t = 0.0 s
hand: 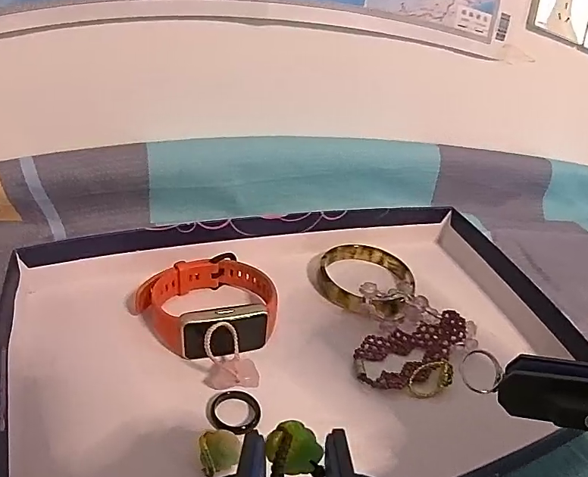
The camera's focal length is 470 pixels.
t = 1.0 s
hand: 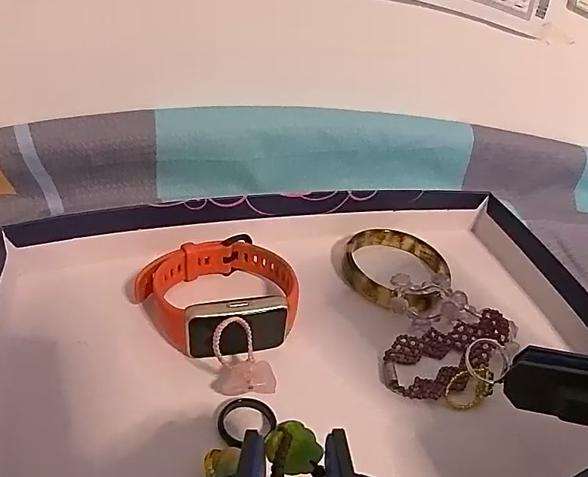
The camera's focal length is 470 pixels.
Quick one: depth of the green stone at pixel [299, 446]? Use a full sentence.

The distance between the lens and the green stone at pixel [299, 446] is 115 mm.

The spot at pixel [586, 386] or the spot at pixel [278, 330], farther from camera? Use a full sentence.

Checking the spot at pixel [586, 386] against the spot at pixel [278, 330], the farther from the camera turns out to be the spot at pixel [278, 330].

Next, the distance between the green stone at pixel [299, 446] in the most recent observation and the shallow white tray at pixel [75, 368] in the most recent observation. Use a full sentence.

A straight line from the green stone at pixel [299, 446] in the most recent observation to the shallow white tray at pixel [75, 368] in the most recent observation would be 109 mm long.

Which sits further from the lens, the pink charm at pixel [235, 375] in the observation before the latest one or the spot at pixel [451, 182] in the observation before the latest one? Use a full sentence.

From the camera's viewpoint, the farther of the spot at pixel [451, 182] in the observation before the latest one and the pink charm at pixel [235, 375] in the observation before the latest one is the spot at pixel [451, 182] in the observation before the latest one.

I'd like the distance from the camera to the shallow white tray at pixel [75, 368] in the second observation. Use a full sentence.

The z-distance from the camera to the shallow white tray at pixel [75, 368] in the second observation is 172 mm.

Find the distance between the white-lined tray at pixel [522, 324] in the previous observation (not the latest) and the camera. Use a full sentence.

The depth of the white-lined tray at pixel [522, 324] in the previous observation (not the latest) is 270 mm.

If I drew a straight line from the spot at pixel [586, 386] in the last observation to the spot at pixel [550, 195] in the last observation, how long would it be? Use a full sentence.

The straight-line distance between the spot at pixel [586, 386] in the last observation and the spot at pixel [550, 195] in the last observation is 354 mm.

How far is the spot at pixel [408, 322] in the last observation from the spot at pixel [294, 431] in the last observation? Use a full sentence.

The distance from the spot at pixel [408, 322] in the last observation to the spot at pixel [294, 431] in the last observation is 122 mm.

